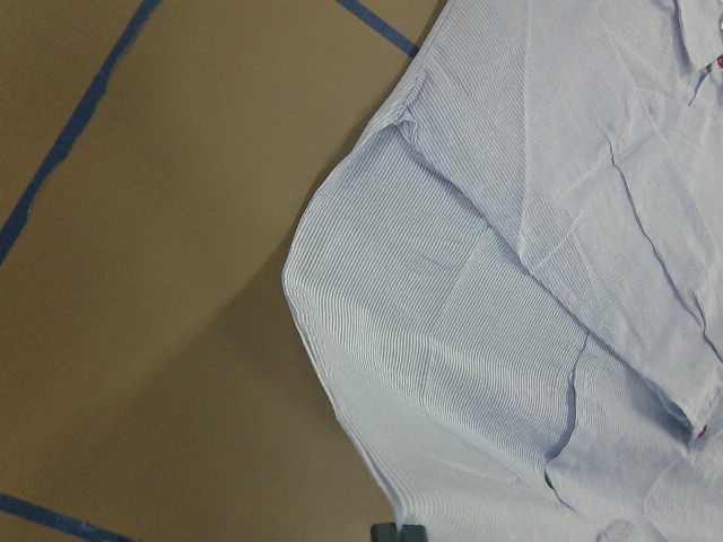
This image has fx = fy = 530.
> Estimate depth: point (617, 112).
44.9cm.
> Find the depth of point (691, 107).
47.7cm.
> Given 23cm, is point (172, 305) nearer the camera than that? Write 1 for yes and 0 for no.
0
